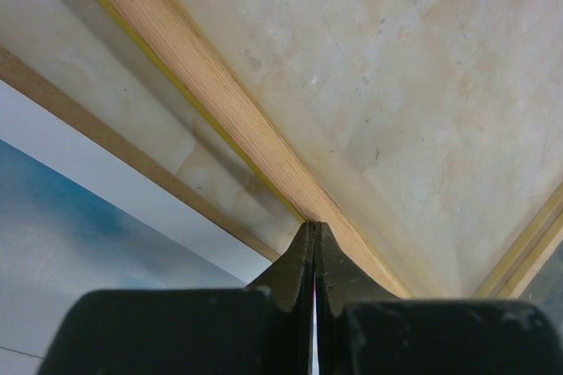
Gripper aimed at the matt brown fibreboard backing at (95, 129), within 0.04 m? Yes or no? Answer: No
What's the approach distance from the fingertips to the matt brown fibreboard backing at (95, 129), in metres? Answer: 0.007 m forward.
